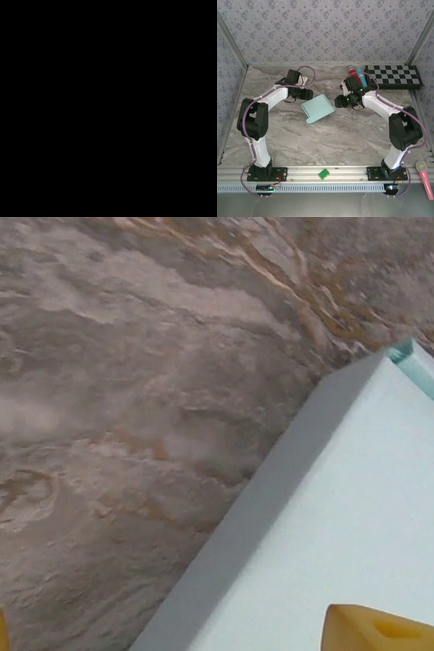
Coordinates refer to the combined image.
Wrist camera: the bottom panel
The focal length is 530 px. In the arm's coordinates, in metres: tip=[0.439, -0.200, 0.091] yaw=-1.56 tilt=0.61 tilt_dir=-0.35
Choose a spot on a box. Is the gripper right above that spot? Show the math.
Box: at (364, 560)
Going straight down, the gripper lands at: (110, 582)
Offset right in the picture: about 0.061 m
Offset up in the picture: about 0.008 m
Picture right, in the arm's axes = (cos(yaw), sin(yaw)) = (cos(-1.56), sin(-1.56)) = (0.011, -1.000)
Picture up, in the arm's axes = (-sin(yaw), cos(yaw)) = (1.000, 0.011)
Move = offset right * picture right + offset up * picture up = 0.061 * (0.011, -1.000) + 0.008 * (1.000, 0.011) = (0.009, -0.061) m
Goal = tip + move = (0.439, -0.200) + (0.009, -0.061) = (0.448, -0.261) m
Distance to move = sqrt(0.009^2 + (-0.061)^2) = 0.062 m
Lined up (within 0.02 m)? 0.062 >= 0.02, so no
